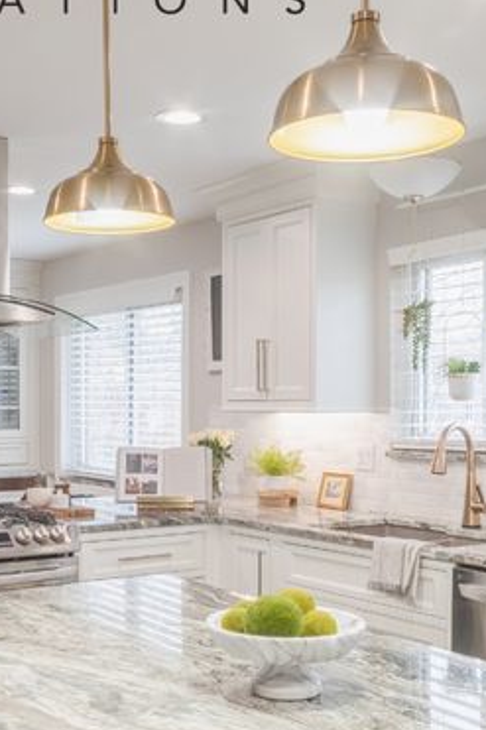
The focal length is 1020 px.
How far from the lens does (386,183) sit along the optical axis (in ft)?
13.9

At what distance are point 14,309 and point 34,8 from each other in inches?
56.8

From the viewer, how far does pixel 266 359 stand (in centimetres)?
488

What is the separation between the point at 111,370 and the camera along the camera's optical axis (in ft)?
23.3

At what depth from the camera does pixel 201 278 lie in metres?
6.08

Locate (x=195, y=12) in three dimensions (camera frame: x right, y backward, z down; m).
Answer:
(-0.13, -3.00, -0.99)

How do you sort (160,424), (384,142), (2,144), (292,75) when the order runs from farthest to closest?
(160,424), (2,144), (292,75), (384,142)

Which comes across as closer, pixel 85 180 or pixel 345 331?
pixel 85 180

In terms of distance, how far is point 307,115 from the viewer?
164cm

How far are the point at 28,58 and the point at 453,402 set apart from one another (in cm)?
226

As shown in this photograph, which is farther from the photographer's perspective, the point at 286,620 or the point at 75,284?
the point at 75,284

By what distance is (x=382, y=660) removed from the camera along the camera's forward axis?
76.8 inches

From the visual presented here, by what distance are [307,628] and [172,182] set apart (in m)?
3.76

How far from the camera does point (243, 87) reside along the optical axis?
3.68 meters

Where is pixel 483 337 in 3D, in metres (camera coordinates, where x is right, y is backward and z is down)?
(1.01, -4.37, -0.11)

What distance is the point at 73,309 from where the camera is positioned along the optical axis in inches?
291

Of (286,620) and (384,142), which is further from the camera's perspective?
(384,142)

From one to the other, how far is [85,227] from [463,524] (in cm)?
220

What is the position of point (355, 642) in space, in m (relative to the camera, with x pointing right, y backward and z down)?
(0.18, -1.62, 0.45)

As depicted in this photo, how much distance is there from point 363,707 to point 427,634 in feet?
6.47

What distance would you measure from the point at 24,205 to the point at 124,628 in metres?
3.94

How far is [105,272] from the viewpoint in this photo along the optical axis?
7.06 meters

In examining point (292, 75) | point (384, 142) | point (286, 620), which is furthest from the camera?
point (292, 75)
